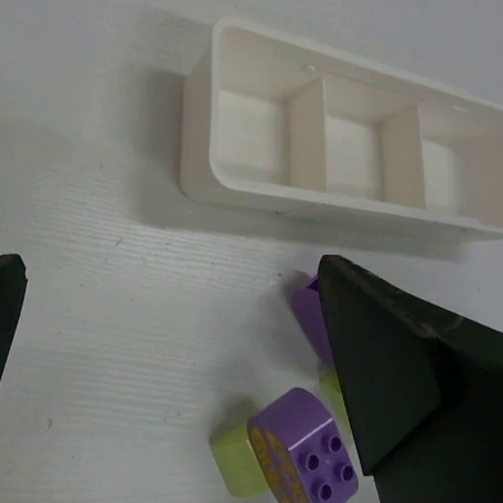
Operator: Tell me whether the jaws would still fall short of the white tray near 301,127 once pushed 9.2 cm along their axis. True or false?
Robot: true
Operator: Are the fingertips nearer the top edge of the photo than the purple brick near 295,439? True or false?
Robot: true
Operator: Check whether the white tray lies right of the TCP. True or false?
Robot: true
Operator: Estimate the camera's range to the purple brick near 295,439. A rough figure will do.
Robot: roughly 25 cm
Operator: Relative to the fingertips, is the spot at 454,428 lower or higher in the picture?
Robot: lower
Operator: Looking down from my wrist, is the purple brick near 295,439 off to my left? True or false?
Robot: false
